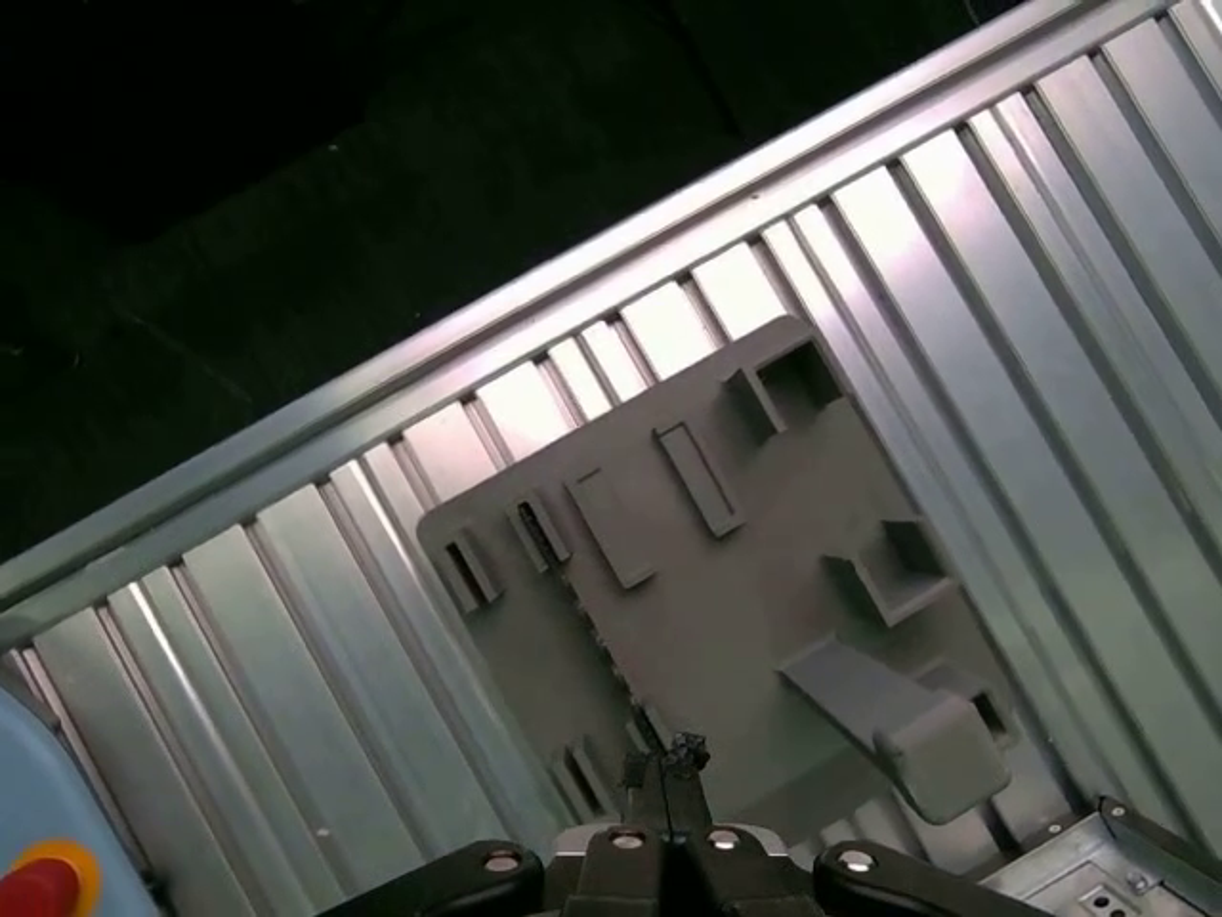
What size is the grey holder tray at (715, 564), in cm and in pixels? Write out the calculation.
True size ≈ 21.3 cm
Edge pixels: (605, 414), (827, 813)
Apparent size = √((827 - 605)² + (813 - 414)²) = 457 px
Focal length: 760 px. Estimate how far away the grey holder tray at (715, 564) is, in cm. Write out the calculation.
Depth = focal length · true size / apparent size = 760 · 21.3 / 457 = 35.4 cm
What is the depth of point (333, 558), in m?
0.36
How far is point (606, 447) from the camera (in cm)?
35.4
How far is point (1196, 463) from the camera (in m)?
0.37
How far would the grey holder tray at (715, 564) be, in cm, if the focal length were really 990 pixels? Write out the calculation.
Depth = focal length · true size / apparent size = 990 · 21.3 / 457 = 46.1 cm
